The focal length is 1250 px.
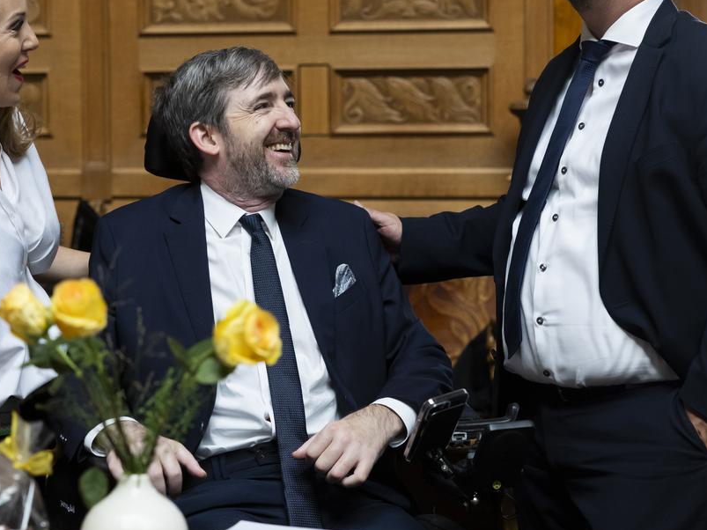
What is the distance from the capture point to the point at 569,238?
7.87ft

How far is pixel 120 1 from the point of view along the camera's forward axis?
4.37m

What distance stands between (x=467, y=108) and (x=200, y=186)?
1.79 meters

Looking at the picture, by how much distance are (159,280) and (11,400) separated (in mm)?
368

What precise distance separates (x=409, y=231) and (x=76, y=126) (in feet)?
6.61

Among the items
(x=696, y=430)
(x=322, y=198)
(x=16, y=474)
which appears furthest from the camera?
(x=322, y=198)

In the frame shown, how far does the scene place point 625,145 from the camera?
2.35m

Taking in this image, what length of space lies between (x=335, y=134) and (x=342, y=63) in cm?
24

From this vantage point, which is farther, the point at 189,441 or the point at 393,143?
the point at 393,143

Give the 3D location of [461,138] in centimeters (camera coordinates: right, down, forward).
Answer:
(37, -43, 428)

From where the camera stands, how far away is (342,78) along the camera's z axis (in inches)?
170

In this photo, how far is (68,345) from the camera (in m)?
1.60

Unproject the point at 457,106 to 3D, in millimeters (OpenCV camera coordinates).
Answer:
(354, -539, 4265)

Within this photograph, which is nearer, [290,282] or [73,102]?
[290,282]

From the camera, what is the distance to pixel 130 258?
8.31 feet

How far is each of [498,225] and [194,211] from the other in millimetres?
637

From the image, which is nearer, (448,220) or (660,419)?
(660,419)

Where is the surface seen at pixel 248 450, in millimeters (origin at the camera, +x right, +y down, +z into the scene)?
(-202, 356, 2416)

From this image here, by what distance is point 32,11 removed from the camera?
4.40 m

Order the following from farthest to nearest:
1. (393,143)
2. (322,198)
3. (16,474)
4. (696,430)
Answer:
(393,143) > (322,198) > (696,430) > (16,474)

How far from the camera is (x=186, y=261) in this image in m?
2.51

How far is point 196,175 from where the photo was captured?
2.69 m

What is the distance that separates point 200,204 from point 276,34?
1.85 m
